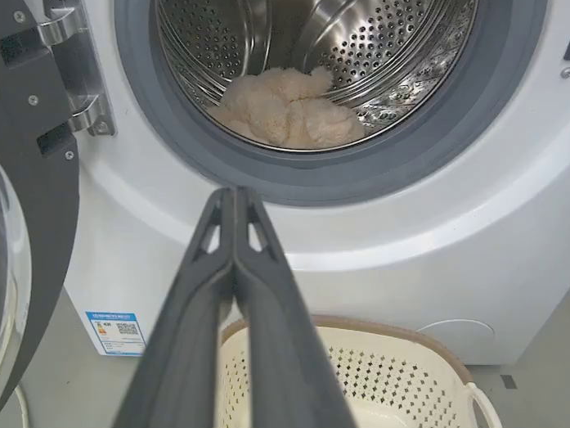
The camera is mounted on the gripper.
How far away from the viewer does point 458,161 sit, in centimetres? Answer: 39.8 centimetres
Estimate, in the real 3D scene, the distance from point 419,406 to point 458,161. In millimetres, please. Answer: 328 millimetres
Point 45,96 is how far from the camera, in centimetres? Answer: 27.6 centimetres
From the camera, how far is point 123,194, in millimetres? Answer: 405 millimetres
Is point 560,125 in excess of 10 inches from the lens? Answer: yes
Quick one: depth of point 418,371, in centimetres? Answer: 52.2 centimetres
